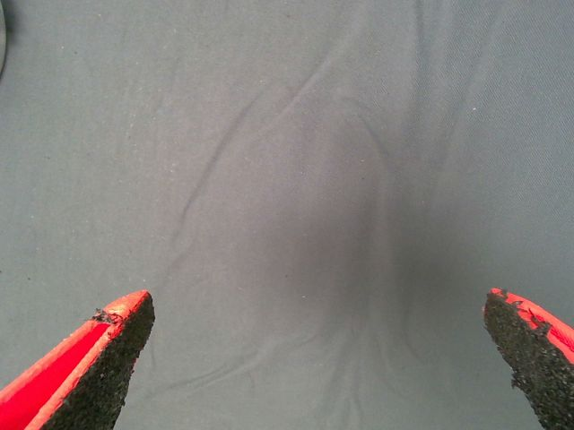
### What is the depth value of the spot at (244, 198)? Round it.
Its depth is about 24cm.

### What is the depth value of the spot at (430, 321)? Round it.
Its depth is about 27cm.

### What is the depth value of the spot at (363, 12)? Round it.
Its depth is about 21cm.

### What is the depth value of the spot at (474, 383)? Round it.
Its depth is about 28cm.

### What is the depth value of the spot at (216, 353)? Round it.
Its depth is about 27cm.

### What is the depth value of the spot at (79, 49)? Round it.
Its depth is about 21cm.

